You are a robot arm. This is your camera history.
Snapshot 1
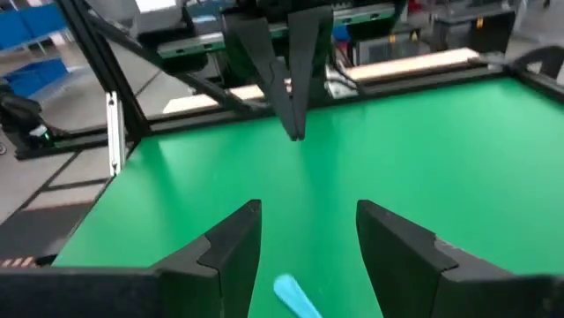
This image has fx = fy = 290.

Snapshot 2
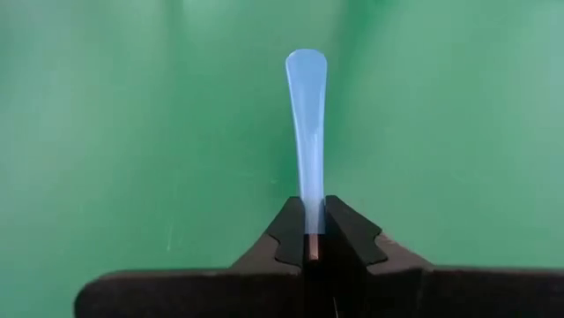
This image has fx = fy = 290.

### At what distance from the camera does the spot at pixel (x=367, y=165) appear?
~20.7 centimeters

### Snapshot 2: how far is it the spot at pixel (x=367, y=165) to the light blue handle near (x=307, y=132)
~10.2 centimeters

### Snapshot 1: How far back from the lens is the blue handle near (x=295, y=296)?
~26.2 centimeters

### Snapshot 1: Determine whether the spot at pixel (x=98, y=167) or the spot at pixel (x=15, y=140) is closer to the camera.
the spot at pixel (x=15, y=140)

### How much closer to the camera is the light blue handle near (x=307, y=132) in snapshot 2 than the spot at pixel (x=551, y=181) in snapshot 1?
19.9 centimeters

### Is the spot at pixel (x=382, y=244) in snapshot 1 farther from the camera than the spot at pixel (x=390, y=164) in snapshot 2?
no

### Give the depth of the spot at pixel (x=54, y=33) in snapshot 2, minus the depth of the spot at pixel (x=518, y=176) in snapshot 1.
-7.4 centimeters

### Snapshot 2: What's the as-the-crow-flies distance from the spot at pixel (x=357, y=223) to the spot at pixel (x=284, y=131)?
~14.5 centimeters

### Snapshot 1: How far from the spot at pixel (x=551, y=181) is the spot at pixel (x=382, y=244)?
~35.9 centimeters

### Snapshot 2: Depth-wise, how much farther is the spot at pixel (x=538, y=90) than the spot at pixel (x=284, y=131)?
~4.4 centimeters

